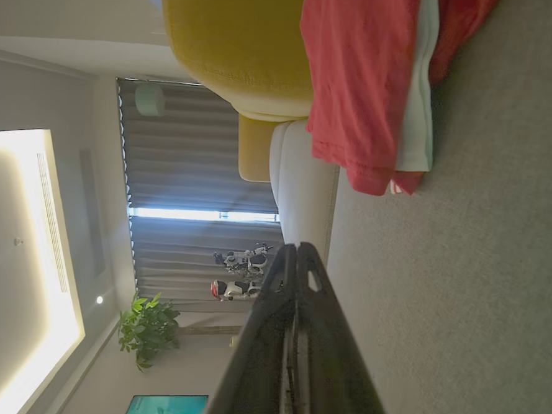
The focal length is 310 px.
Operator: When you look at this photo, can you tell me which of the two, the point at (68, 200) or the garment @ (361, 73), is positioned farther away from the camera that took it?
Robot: The point at (68, 200)
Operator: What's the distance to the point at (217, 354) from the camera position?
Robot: 3.42 m
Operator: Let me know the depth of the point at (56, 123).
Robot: 3.04 m
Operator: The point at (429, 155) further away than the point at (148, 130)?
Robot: No
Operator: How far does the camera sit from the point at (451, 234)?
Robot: 0.17 m
